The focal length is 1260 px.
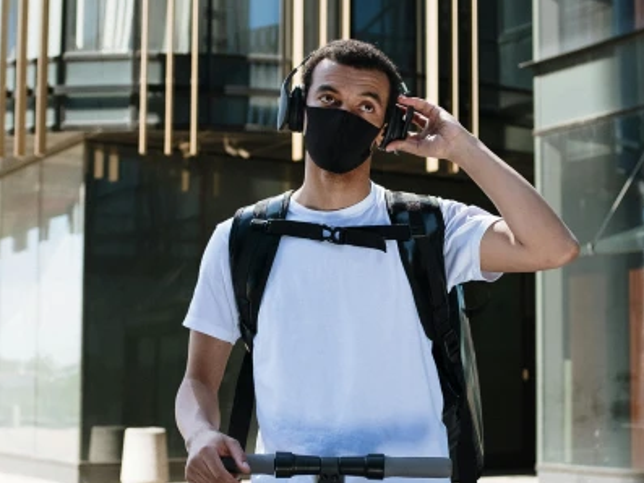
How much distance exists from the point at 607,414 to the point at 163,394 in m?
6.20

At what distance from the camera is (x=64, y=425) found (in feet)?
57.1

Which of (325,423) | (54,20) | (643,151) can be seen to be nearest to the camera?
(325,423)

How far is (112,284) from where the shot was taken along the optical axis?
684 inches

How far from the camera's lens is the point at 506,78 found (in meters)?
19.3

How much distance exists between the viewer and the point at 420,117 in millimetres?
2654

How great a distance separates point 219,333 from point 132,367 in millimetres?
14982

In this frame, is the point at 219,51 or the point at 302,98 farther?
the point at 219,51

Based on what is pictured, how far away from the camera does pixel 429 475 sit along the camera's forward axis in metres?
2.26

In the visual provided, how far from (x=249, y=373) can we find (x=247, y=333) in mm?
100

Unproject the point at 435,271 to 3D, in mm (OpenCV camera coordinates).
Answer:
(234, 62, 2587)

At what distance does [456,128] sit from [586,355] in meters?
13.3

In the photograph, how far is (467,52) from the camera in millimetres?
19208

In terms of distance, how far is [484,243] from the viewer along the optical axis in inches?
105

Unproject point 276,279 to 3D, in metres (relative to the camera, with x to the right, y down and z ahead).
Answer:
(-0.09, 0.08, 2.59)

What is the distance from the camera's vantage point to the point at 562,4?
642 inches

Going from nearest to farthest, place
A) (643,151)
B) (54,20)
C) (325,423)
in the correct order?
(325,423)
(643,151)
(54,20)

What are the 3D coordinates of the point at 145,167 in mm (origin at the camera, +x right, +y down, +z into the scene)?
(-2475, -1032, 17685)

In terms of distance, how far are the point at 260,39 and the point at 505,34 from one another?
4.14 meters

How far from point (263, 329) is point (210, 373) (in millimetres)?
237

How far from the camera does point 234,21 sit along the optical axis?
57.5 feet

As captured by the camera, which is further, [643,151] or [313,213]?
[643,151]

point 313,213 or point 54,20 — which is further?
point 54,20
